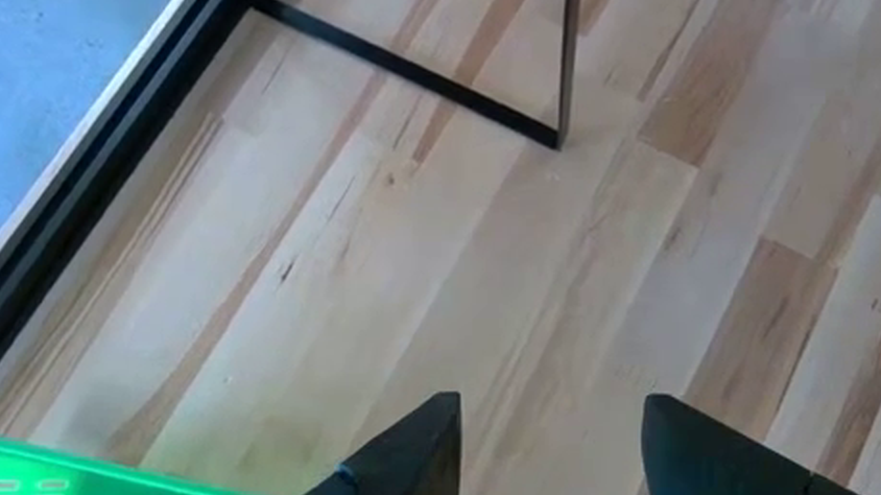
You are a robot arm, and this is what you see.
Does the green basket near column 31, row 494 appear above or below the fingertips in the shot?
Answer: below
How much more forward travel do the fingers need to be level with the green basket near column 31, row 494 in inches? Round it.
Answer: 5 inches
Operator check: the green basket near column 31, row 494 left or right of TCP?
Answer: left
